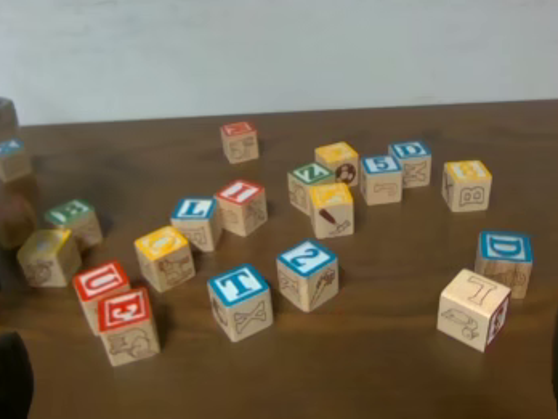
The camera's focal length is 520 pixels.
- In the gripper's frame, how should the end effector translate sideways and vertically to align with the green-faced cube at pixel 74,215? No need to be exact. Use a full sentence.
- In the gripper's own frame, pointing the fingers straight at the green-faced cube at pixel 74,215 calls for a shift of 7 in to the left and 5 in down.
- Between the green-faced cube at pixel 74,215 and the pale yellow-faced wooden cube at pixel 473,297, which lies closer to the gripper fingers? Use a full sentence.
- The fingertips lie closer to one of the green-faced cube at pixel 74,215 and the pale yellow-faced wooden cube at pixel 473,297: the pale yellow-faced wooden cube.
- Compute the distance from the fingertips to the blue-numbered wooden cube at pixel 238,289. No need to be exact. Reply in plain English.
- Distance from the fingertips to the blue-numbered wooden cube at pixel 238,289: 9 in.
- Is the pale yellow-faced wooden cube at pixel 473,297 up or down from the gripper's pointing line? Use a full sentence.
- In the gripper's frame, the vertical direction toward the pale yellow-faced wooden cube at pixel 473,297 is down.
